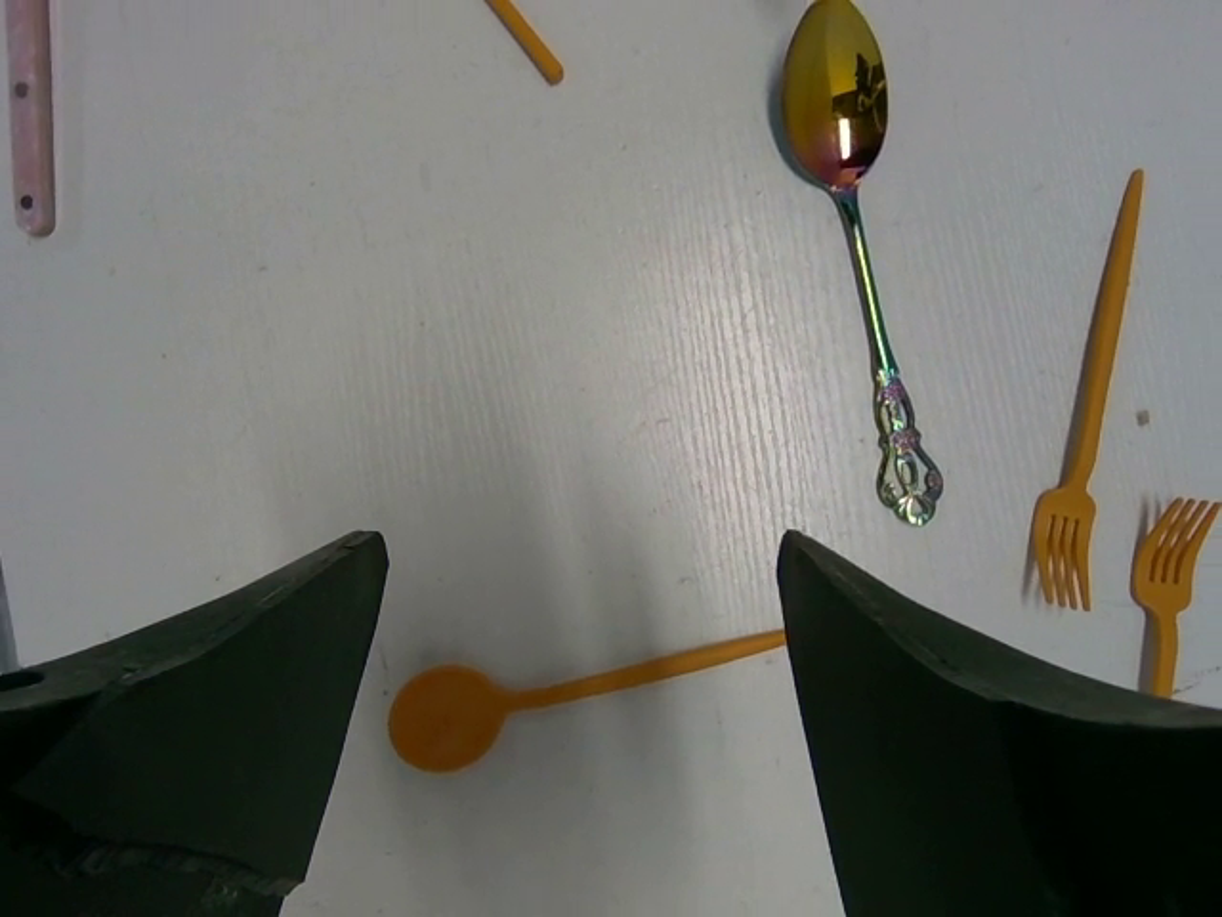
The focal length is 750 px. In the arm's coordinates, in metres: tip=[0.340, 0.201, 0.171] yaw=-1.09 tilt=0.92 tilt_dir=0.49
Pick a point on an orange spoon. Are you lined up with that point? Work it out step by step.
Orange spoon: pixel (451, 711)
Going straight down, the gripper lands at: (600, 523)
Gap right in the picture ≈ -0.060 m
Gap up in the picture ≈ -0.076 m
Picture right, in the arm's axes = (cos(yaw), sin(yaw)) = (cos(-1.09), sin(-1.09)) = (0.462, -0.887)
Picture up, in the arm's axes = (-sin(yaw), cos(yaw)) = (0.887, 0.462)
Move = gap right × picture right + gap up × picture up = -0.060 × (0.462, -0.887) + (-0.076) × (0.887, 0.462) = (-0.095, 0.018) m
Target = tip + move = (0.340, 0.201) + (-0.095, 0.018) = (0.245, 0.219) m
Length of the move = √((-0.095)² + 0.018²) = 0.097 m
Lined up (within 0.02 m)? 0.097 ≥ 0.02, so no
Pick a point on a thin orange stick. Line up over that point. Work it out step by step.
Thin orange stick: pixel (541, 56)
Going straight down, the gripper lands at: (600, 523)
Gap right in the picture ≈ -0.025 m
Gap up in the picture ≈ 0.191 m
Picture right, in the arm's axes = (cos(yaw), sin(yaw)) = (cos(-1.09), sin(-1.09)) = (0.462, -0.887)
Picture up, in the arm's axes = (-sin(yaw), cos(yaw)) = (0.887, 0.462)
Move = gap right × picture right + gap up × picture up = -0.025 × (0.462, -0.887) + 0.191 × (0.887, 0.462) = (0.158, 0.110) m
Target = tip + move = (0.340, 0.201) + (0.158, 0.110) = (0.498, 0.311) m
Length of the move = √(0.158² + 0.110²) = 0.193 m
Lined up before moving (within 0.02 m)? 0.193 ≥ 0.02, so no
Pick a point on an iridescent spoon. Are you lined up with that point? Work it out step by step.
Iridescent spoon: pixel (833, 85)
Going straight down, the gripper lands at: (600, 523)
Gap right in the picture ≈ 0.088 m
Gap up in the picture ≈ 0.167 m
Picture right, in the arm's axes = (cos(yaw), sin(yaw)) = (cos(-1.09), sin(-1.09)) = (0.462, -0.887)
Picture up, in the arm's axes = (-sin(yaw), cos(yaw)) = (0.887, 0.462)
Move = gap right × picture right + gap up × picture up = 0.088 × (0.462, -0.887) + 0.167 × (0.887, 0.462) = (0.189, -0.001) m
Target = tip + move = (0.340, 0.201) + (0.189, -0.001) = (0.529, 0.200) m
Length of the move = √(0.189² + (-0.001)²) = 0.189 m
Lined up (within 0.02 m)? 0.189 ≥ 0.02, so no
